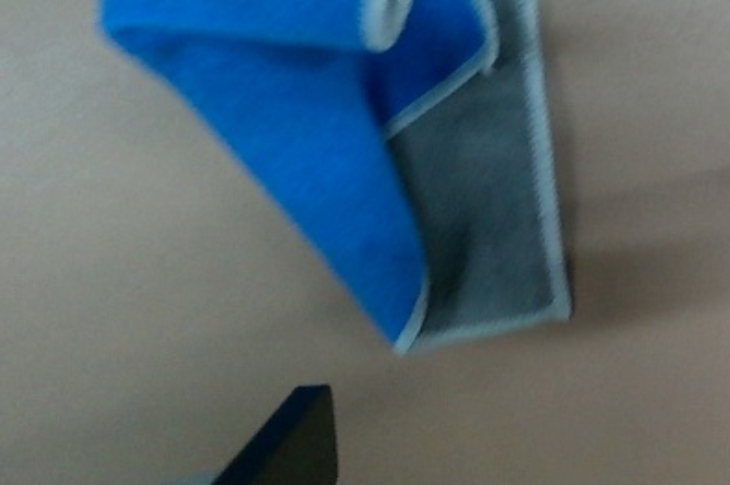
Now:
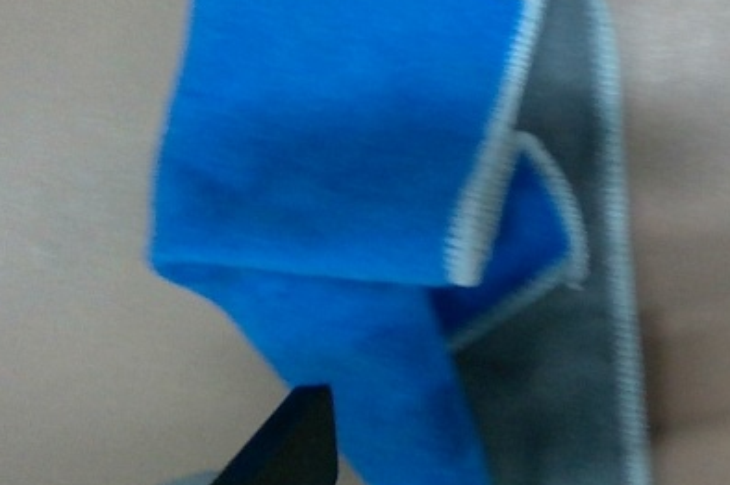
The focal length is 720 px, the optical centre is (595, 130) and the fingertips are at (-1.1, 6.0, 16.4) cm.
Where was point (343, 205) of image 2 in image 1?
out of view
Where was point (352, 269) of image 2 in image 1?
[279, 31]
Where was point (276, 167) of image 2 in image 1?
out of view
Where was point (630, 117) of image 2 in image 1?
out of view
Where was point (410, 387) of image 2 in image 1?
[346, 158]
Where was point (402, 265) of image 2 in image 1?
[323, 28]
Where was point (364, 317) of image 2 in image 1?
[298, 92]
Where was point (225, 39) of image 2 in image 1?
out of view
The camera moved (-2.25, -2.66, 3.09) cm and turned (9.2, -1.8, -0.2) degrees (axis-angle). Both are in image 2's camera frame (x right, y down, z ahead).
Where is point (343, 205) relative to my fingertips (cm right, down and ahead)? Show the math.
Match in image 1: out of view, so can't triangulate
Depth ~ 17.3 cm
Right of the camera = (x - centre x) * depth / focal length = (343 - 595) * 17.3 / 720 = -6.1 cm
Down from the camera = (y - centre y) * depth / focal length = (205 - 130) * 17.3 / 720 = 1.8 cm
Offset = (right, down, depth) - fingertips = (-6.1, 1.8, 17.3) - (-1.1, 6.0, 16.4) = (-5.0, -4.2, 0.9) cm
Between the fingers? no
